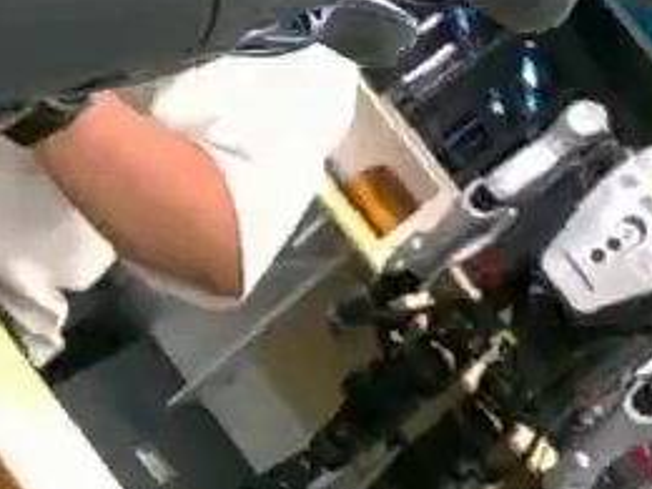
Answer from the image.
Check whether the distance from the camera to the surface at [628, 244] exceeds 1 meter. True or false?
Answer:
True.
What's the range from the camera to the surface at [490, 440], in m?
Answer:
Estimated at 2.217 meters.
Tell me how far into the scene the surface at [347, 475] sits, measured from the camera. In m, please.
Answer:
Somewhere near 2.334 meters.
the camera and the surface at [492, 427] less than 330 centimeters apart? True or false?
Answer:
True.
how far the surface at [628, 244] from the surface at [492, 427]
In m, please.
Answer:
~0.493 meters
